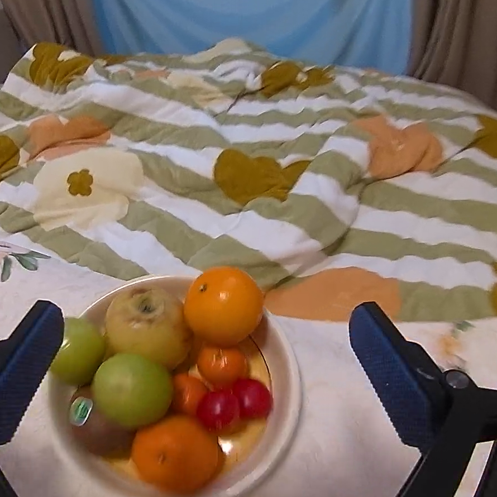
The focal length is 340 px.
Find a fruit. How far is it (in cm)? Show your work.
Pixel: (223, 302)
Opposite edges: (195, 333), (251, 278)
Span in pixels = √((251 − 195)² + (333 − 278)²) = 78 px
Real span ≈ 5.8 cm
Distance = focal length × real span ÷ span in pixels = 340 × 5.8 ÷ 78 = 25.3 cm
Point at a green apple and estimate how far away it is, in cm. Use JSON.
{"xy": [77, 360], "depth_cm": 22.1}
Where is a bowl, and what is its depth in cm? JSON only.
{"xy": [279, 368], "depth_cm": 23.7}
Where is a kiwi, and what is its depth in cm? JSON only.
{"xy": [105, 438], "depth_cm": 19.6}
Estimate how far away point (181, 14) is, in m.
1.291
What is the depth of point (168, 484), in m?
0.170
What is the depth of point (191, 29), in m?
1.328
